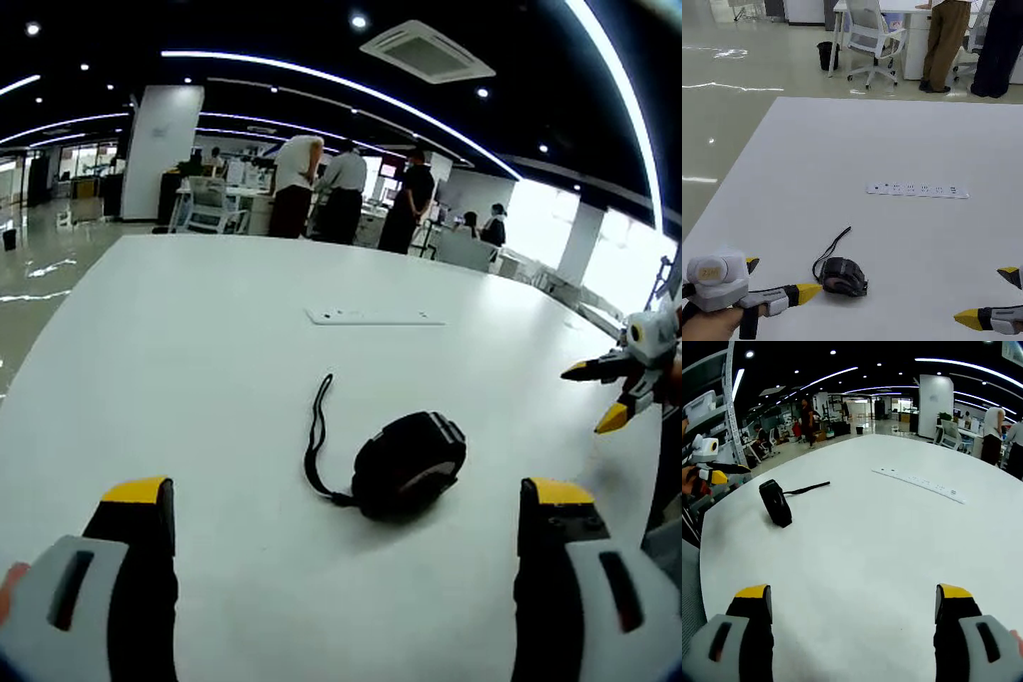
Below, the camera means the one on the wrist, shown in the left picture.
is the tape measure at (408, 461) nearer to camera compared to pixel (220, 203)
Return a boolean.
True
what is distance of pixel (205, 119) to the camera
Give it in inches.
182.0
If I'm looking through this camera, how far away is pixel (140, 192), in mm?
3746
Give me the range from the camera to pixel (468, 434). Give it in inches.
12.6
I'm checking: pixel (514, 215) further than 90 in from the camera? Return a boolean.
True
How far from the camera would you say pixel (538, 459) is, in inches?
11.7
